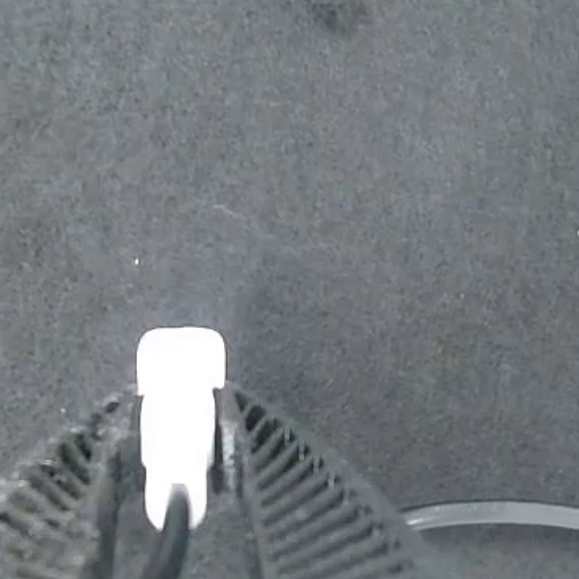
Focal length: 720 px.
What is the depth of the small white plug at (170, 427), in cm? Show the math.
Actual size ≈ 1.3 cm
Endpoints: (140, 427), (215, 427)
Apparent size = 215 - 140 = 75 px
Distance = focal length · actual size / apparent size = 720 · 1.3 / 75 = 12.5 cm
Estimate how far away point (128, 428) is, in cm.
12.0
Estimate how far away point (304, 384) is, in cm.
16.8
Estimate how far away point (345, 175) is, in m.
0.172
